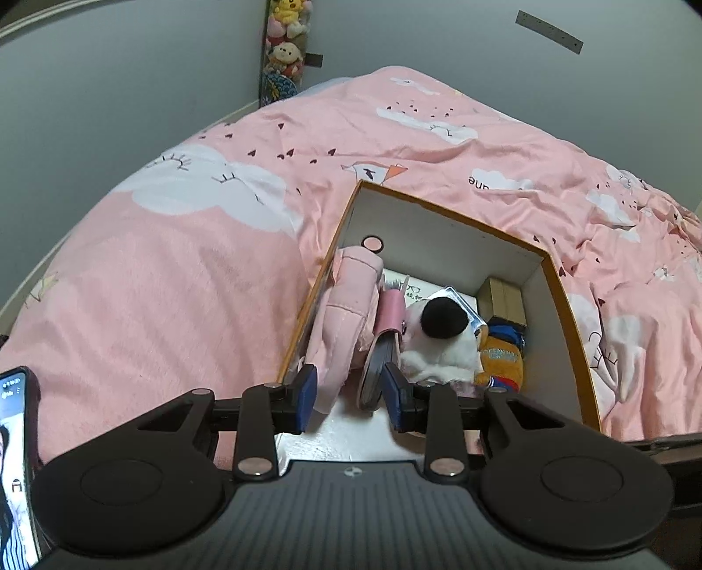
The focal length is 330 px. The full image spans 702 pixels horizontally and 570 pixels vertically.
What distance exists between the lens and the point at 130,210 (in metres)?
0.206

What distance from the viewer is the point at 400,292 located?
10.03 inches

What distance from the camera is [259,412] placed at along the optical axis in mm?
87

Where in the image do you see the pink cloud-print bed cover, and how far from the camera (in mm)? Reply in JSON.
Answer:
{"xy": [175, 272], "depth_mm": 181}

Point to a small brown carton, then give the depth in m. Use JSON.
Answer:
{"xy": [504, 301], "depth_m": 0.312}

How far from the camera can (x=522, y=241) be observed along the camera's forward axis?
30.0 centimetres

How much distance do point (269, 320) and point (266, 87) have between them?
75.88 inches

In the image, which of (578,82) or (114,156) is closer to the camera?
(114,156)

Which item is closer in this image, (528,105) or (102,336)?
(102,336)

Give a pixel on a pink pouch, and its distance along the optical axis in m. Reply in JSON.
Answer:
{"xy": [351, 289], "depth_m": 0.229}

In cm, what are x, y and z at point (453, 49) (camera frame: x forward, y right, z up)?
(134.4, 54.7, 133.6)

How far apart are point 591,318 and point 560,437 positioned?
37.9 cm

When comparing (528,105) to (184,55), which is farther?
(528,105)

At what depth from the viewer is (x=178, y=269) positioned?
0.602ft

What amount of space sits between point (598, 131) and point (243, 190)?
6.687 ft

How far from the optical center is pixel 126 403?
0.123 meters

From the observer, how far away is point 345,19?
4.472ft

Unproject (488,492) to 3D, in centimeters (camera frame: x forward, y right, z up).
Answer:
(5.0, 2.5, -3.7)

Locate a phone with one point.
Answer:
(16, 460)

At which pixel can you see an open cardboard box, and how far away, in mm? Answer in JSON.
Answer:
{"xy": [562, 304], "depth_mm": 254}

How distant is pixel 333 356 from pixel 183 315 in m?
0.096

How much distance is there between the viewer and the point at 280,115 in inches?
19.59
